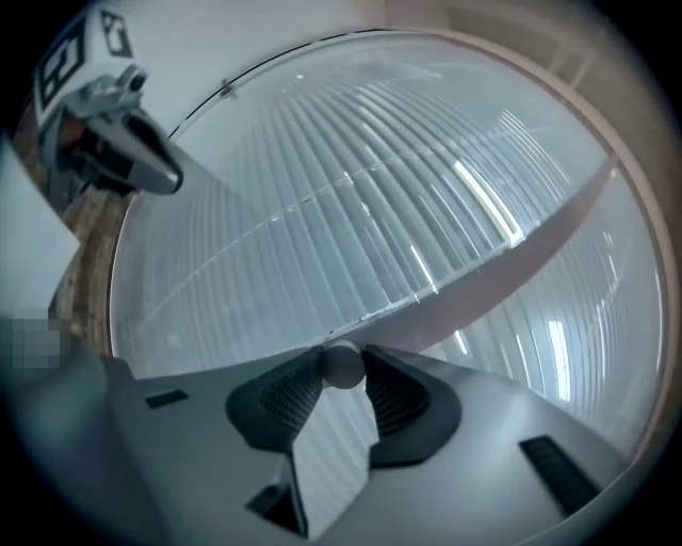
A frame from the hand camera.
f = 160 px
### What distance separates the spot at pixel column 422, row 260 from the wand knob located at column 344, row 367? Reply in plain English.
Somewhere around 11.3 centimeters.

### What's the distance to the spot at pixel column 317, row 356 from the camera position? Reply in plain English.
Roughly 10.3 centimeters.

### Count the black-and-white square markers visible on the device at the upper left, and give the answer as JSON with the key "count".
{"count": 2}

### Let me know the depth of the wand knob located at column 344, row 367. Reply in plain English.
About 10.9 centimeters from the camera.

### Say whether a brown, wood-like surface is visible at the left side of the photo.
Yes, a brown, wood-like surface is visible at the left side.

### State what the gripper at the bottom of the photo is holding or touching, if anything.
The gripper has a small, round grey knob between its fingertips.

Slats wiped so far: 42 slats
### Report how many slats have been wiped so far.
42 slats

